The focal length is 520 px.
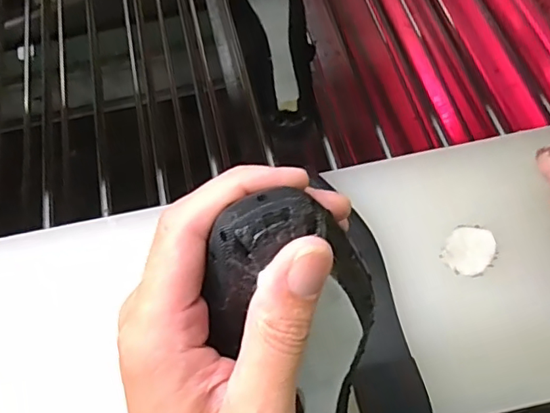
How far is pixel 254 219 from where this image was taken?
183mm

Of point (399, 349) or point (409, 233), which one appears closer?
point (399, 349)

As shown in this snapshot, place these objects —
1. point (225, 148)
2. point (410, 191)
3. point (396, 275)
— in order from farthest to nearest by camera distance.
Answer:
point (225, 148) > point (410, 191) > point (396, 275)

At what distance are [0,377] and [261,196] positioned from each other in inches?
17.50

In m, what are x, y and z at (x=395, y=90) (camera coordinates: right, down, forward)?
(0.196, -0.190, 0.859)

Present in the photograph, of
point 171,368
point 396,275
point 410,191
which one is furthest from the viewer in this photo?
point 410,191

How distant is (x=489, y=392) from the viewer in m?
0.410

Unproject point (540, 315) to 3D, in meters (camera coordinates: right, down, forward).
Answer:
(0.216, 0.089, 0.436)

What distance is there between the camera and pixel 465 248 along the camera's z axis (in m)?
0.465

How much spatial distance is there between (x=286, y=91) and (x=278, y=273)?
1.380 ft

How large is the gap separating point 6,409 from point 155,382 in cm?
40.9

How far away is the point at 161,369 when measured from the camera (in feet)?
0.600

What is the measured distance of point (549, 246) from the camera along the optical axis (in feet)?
1.511

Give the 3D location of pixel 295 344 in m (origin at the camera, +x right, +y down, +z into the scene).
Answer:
(0.007, 0.049, 0.186)

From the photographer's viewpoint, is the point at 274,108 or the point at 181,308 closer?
the point at 181,308

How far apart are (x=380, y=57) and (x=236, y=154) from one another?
0.281 m

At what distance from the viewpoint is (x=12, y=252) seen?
0.523 m

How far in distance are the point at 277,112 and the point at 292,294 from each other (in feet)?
1.361

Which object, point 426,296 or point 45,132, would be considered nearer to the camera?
point 426,296

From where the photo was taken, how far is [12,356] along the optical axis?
0.513 metres

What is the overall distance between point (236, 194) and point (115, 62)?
1059mm

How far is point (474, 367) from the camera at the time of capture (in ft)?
1.366

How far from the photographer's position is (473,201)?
48.8 cm
